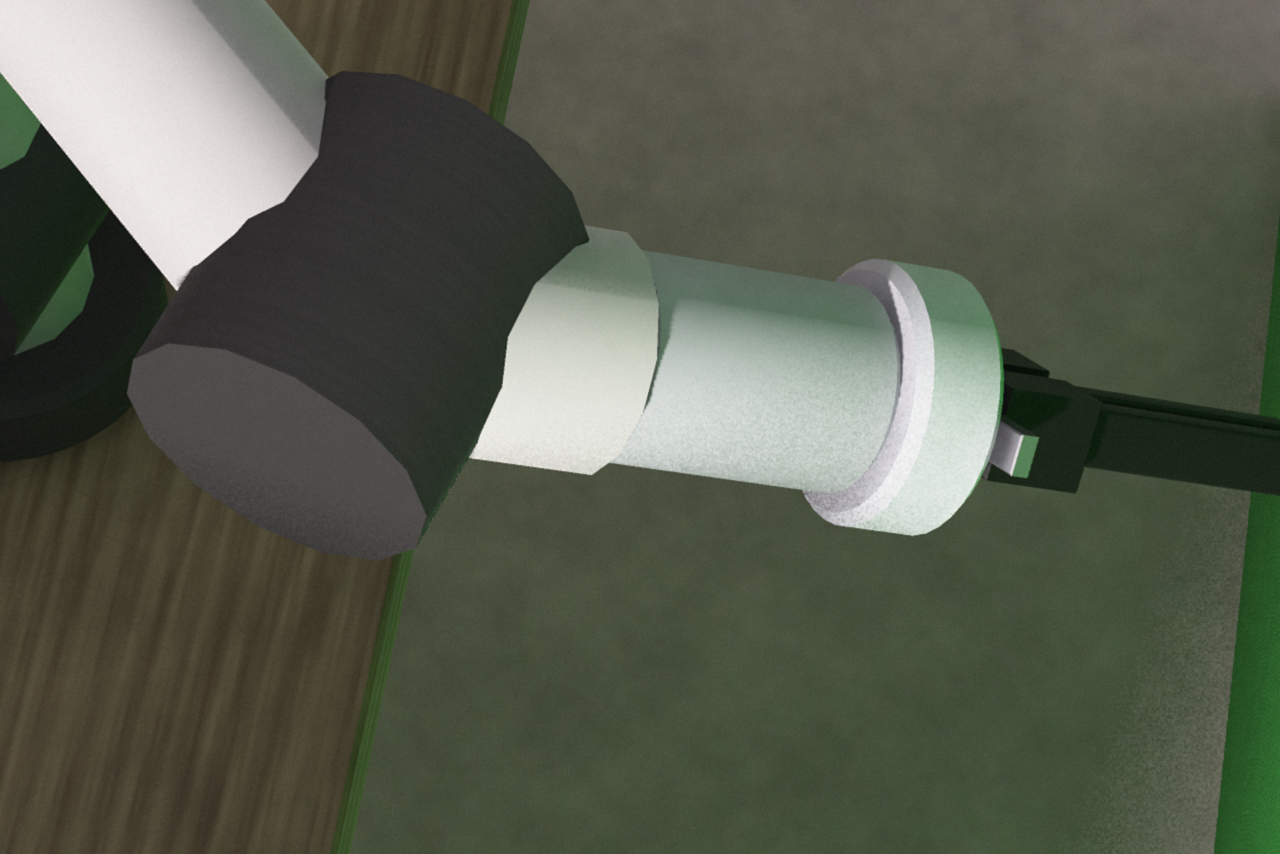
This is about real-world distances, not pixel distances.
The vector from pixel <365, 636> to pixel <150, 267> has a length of 0.15 metres.
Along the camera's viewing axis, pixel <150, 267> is 1.65 metres out.
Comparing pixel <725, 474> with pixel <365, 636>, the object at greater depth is pixel <365, 636>.
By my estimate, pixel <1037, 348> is 2.76 metres from the camera.
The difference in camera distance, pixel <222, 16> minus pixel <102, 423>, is -0.43 metres.
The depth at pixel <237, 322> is 1.17 metres.
